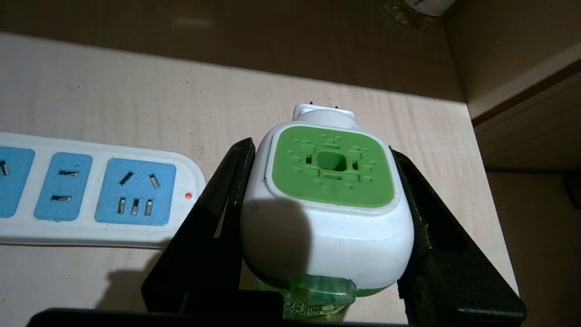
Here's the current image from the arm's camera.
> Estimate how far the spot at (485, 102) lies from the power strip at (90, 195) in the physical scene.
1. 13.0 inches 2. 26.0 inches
1
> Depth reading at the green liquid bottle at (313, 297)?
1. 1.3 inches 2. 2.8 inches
2
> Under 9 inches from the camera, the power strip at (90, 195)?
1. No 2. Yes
2
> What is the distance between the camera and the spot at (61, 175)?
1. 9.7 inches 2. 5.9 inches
2
